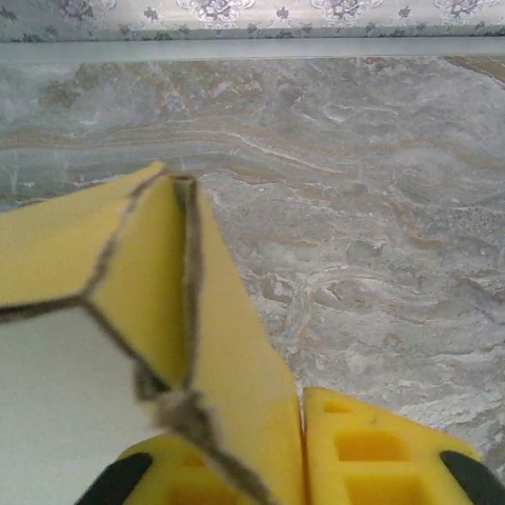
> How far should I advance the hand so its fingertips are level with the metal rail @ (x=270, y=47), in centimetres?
~36.4 cm
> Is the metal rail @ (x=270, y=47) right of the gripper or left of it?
left
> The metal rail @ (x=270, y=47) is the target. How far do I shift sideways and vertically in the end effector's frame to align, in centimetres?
left 1.9 cm, up 8.3 cm
